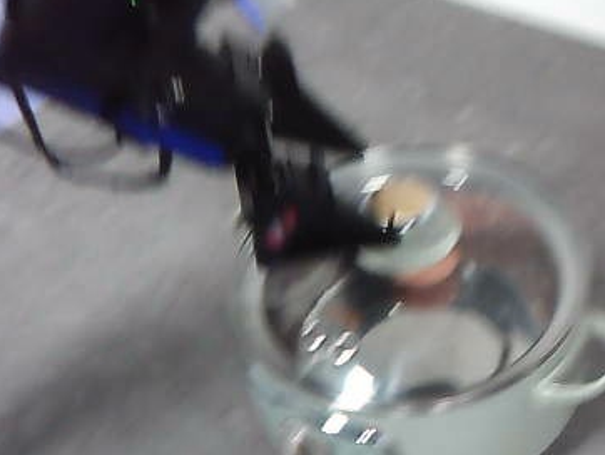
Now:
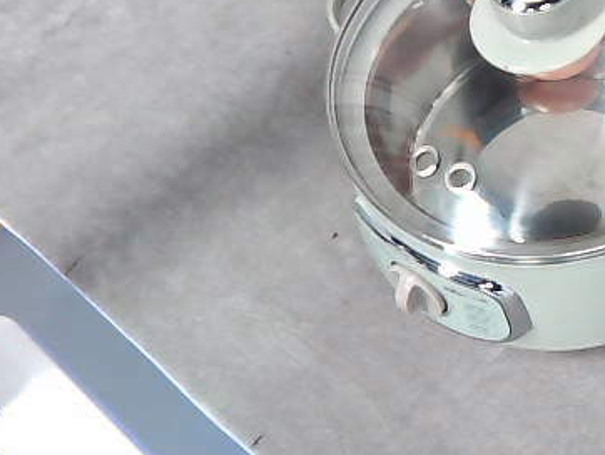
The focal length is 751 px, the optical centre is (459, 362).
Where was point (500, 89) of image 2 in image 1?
[375, 293]
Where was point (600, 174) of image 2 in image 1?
[458, 356]
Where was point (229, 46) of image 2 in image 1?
[133, 255]
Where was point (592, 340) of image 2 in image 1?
out of view
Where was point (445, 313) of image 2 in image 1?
out of view
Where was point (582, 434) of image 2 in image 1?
out of view
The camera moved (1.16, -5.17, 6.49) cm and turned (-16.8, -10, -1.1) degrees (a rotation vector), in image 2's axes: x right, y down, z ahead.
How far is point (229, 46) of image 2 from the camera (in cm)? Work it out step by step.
Match in image 1: (133, 255)
Lens distortion: small
Corrected for the turn = (133, 255) rotated by (16.8, 10, 1.1) degrees = (263, 22)
Disparity in x = 263 - 229 = 34 px
Pixels from centre = 263 - 459 = -196 px
Depth = (focal length × move right - pixels from centre × move ahead) / disparity = (751 × 1.16 - (-196) × 6.49) / 34 = (871.16 - (-1272.04)) / 34 = 2143.2 / 34 = 63.0 cm
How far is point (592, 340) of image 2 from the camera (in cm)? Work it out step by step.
Match in image 1: out of view, so can't triangulate
Depth by eye ≈ 43.9 cm
